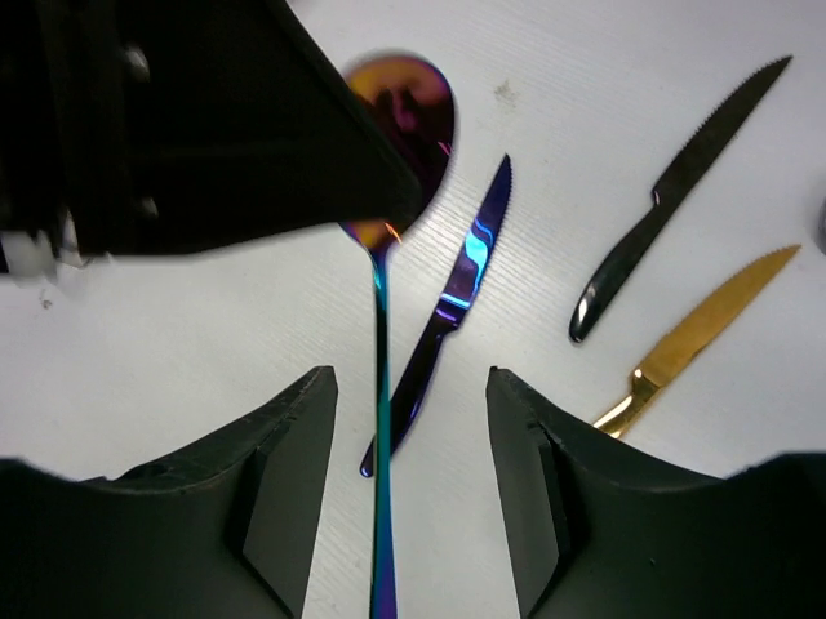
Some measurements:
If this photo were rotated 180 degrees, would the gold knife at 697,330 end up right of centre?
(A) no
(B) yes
A
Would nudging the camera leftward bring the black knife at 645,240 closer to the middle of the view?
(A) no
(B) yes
A
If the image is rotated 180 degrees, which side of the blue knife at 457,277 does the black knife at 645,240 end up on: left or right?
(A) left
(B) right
A
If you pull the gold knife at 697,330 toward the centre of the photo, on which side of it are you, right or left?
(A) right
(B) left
B
